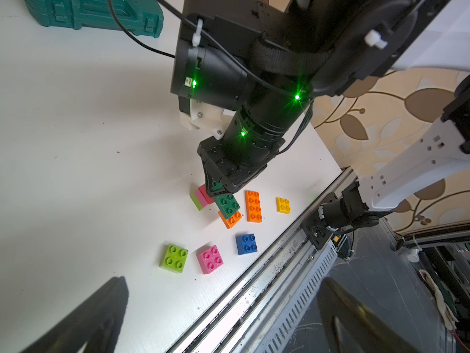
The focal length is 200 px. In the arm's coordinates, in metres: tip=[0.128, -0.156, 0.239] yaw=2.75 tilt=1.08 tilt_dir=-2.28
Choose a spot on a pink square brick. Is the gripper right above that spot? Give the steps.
Pink square brick: pixel (210, 260)
Where the gripper would land: (138, 293)
Gap right in the image ≈ 0.101 m
Gap up in the image ≈ 0.045 m
Image right, in the arm's axes = (cos(yaw), sin(yaw)) = (cos(2.75), sin(2.75)) = (-0.924, 0.382)
Image up, in the arm's axes = (-sin(yaw), cos(yaw)) = (-0.382, -0.924)
Move = gap right × image right + gap up × image up = 0.101 × (-0.924, 0.382) + 0.045 × (-0.382, -0.924) = (-0.111, -0.003) m
Goal = tip + move = (0.128, -0.156) + (-0.111, -0.003) = (0.017, -0.159) m
Length of the move = √((-0.111)² + (-0.003)²) = 0.111 m
Lined up (within 0.02 m)? 0.111 ≥ 0.02, so no
